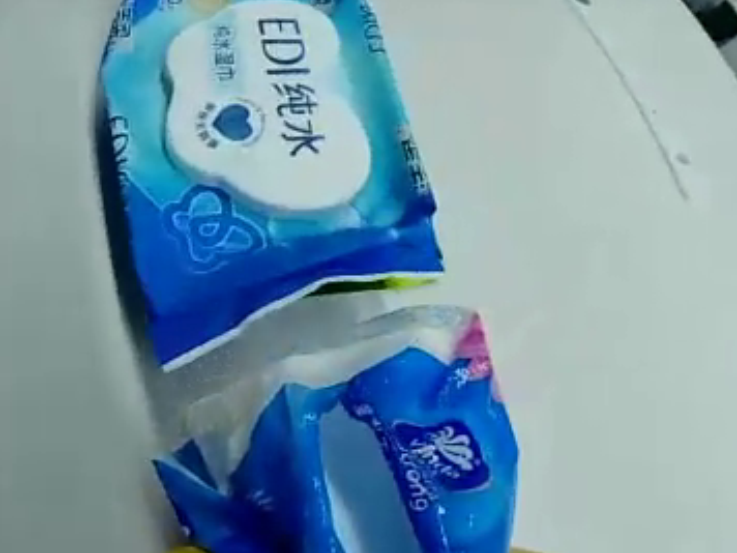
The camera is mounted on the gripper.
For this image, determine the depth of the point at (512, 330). 193 mm
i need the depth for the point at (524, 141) 238 mm
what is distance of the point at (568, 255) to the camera 221 mm
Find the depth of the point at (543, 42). 292 mm
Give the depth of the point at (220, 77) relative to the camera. 145 mm
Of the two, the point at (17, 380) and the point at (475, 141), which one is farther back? The point at (475, 141)
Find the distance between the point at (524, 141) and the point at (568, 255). 72 mm
